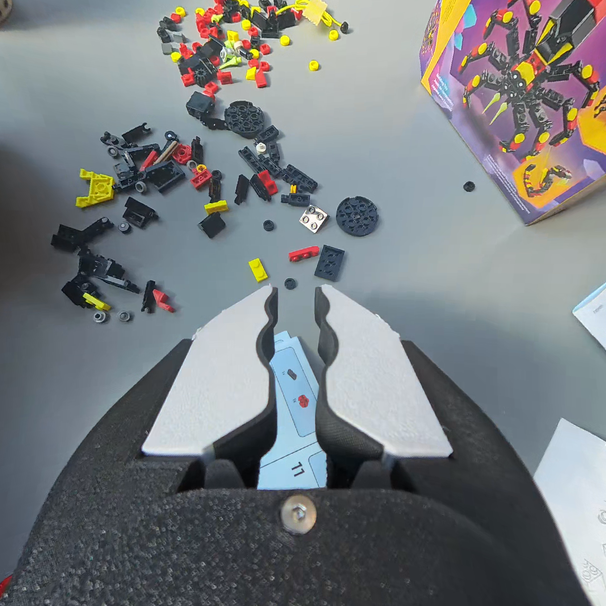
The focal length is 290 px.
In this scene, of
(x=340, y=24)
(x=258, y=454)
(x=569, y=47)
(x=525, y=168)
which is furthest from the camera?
(x=340, y=24)

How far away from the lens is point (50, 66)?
0.250 metres

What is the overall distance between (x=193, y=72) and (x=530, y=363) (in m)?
0.344

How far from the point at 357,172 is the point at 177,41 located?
0.201 metres

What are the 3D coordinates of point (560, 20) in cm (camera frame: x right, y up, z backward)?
(14.2, 15.5, -16.9)

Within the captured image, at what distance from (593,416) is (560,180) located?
6.20 inches

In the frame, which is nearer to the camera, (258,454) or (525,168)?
(258,454)

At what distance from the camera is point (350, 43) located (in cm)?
27.5

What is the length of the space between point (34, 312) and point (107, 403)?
0.269 feet

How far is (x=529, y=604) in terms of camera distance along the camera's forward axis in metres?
0.040

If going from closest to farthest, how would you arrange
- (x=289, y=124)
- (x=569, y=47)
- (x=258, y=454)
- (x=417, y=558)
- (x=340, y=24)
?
(x=417, y=558) → (x=258, y=454) → (x=569, y=47) → (x=289, y=124) → (x=340, y=24)

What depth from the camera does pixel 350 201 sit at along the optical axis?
225 mm

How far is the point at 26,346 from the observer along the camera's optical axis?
188 millimetres

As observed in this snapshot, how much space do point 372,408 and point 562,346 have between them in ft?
0.700

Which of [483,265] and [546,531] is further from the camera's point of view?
[483,265]

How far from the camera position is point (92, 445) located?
0.200 feet

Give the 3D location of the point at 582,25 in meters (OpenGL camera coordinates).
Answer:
(0.147, 0.146, -0.161)

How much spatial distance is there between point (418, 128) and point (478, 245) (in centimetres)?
11.3

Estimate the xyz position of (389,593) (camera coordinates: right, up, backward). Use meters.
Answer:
(0.012, -0.041, -0.040)

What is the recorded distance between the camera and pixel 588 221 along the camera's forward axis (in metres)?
0.236

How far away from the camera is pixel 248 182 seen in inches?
8.96

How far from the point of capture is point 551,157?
19.7 centimetres

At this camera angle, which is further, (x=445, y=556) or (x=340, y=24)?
(x=340, y=24)
